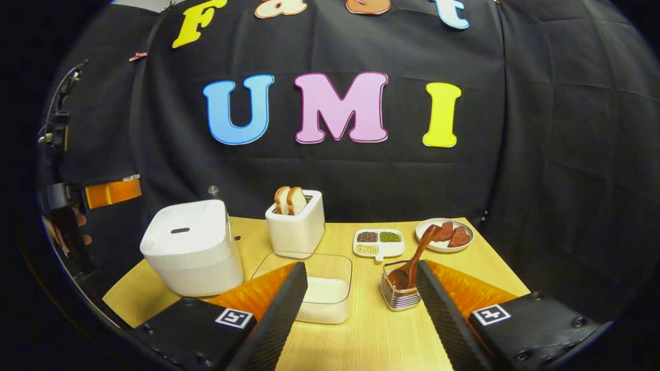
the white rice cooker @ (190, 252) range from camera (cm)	38.6
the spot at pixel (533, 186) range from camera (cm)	64.9
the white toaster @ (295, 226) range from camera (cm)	59.9
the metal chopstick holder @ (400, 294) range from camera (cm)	37.9
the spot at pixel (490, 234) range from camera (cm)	90.8
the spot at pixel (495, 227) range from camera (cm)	88.5
